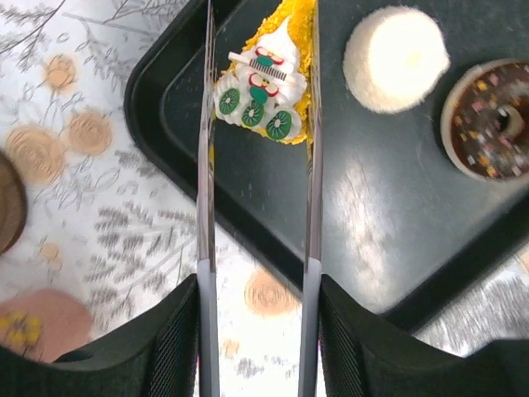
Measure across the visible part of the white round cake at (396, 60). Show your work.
Actual span: about 5.5 cm
Opposite edges: (359, 23), (428, 92)
Span in pixels = sqrt((428 - 359)^2 + (92 - 23)^2) = 98 px
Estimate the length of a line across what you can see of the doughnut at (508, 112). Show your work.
Actual span: about 6.5 cm
Opposite edges: (509, 60), (509, 179)
Span in pixels = 179 - 60 = 119 px
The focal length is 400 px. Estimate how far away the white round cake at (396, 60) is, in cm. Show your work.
Depth = focal length * actual span / span in pixels = 400 * 5.5 / 98 = 22.4 cm
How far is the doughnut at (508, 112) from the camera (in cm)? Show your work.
Depth = focal length * actual span / span in pixels = 400 * 6.5 / 119 = 21.8 cm
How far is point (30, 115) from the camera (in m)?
0.25
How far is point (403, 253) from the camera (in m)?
0.27
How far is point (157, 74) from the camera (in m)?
0.23
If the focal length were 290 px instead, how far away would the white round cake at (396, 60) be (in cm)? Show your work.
Depth = focal length * actual span / span in pixels = 290 * 5.5 / 98 = 16.3 cm
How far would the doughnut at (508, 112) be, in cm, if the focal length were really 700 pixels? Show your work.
Depth = focal length * actual span / span in pixels = 700 * 6.5 / 119 = 38.2 cm
